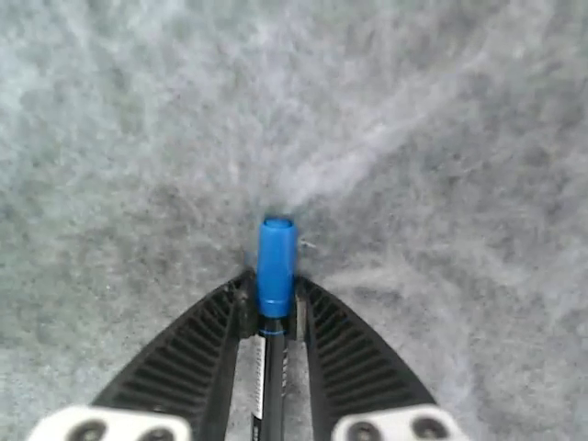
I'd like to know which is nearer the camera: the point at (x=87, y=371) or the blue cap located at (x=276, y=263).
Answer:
The blue cap located at (x=276, y=263) is closer.
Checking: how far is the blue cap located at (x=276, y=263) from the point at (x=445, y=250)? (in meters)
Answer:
Roughly 0.050 m in a straight line.
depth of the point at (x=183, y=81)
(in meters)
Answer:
Depth: 0.105 m.
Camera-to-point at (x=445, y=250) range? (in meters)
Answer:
I'd estimate 0.124 m.
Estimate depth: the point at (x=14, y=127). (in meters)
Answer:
0.109 m or so.
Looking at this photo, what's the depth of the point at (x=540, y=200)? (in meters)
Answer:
Somewhere near 0.116 m.
